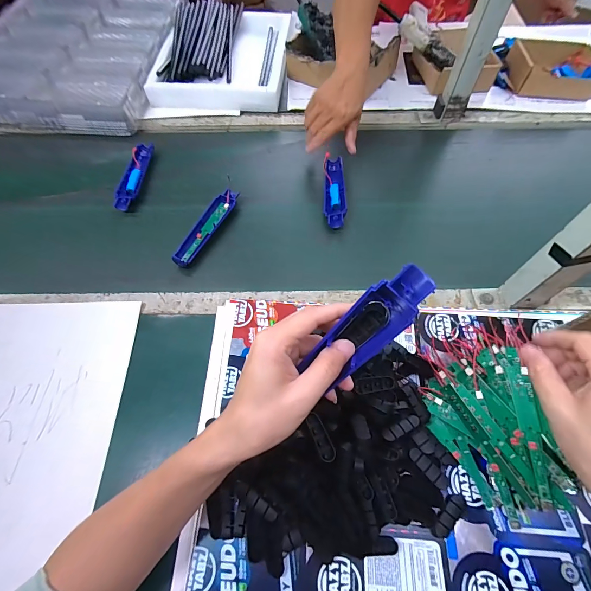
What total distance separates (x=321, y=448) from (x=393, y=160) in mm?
593

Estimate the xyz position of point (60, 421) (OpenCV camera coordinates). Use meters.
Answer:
(-0.301, 0.162, 0.419)

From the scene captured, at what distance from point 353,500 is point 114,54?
40.99 inches

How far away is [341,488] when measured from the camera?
32.2cm

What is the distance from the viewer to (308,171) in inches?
26.25

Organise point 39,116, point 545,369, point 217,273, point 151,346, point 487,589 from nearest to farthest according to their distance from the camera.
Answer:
point 545,369, point 487,589, point 151,346, point 217,273, point 39,116

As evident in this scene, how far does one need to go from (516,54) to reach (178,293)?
3.030 feet

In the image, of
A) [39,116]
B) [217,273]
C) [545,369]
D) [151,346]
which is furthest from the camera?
[39,116]

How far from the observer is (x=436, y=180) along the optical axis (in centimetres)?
66.8

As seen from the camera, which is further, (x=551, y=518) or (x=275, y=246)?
(x=275, y=246)

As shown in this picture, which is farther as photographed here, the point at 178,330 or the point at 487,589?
the point at 178,330

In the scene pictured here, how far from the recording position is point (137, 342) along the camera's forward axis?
46.4cm

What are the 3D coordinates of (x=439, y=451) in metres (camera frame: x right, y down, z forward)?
(0.165, 0.179, 0.374)

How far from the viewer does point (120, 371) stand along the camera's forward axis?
0.478 m

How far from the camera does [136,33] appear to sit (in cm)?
84.9

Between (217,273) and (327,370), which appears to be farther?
(217,273)

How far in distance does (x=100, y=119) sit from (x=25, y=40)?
0.482m

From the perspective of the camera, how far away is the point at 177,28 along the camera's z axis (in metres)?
0.800

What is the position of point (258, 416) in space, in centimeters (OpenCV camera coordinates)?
(-2.6, 8.6, 23.2)

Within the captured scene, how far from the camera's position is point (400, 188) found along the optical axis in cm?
66.7

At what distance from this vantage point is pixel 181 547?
34.6 cm

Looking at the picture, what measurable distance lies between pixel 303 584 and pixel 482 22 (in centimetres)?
84.2

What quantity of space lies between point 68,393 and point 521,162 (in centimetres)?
86.1
